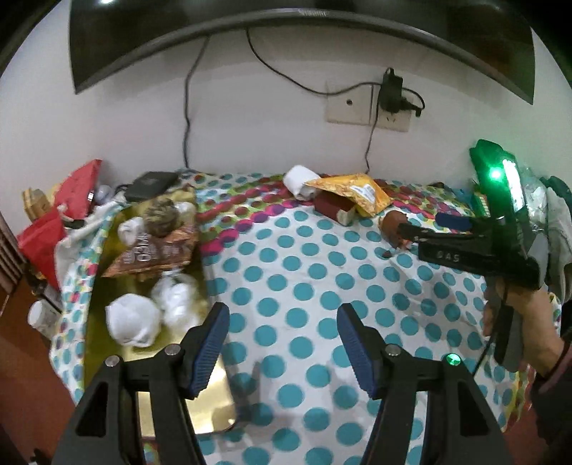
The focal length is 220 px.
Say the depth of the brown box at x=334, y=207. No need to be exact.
13 in or so.
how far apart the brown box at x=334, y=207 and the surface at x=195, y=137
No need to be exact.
Around 13 in, point to point.
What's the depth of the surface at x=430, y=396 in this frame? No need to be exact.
It's 2 in away.
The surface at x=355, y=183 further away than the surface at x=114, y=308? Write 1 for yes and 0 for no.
1
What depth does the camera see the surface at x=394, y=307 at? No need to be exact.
About 9 in from the camera.
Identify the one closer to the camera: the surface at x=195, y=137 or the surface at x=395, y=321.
It's the surface at x=395, y=321.
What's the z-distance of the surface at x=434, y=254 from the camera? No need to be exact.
It's 6 in away.
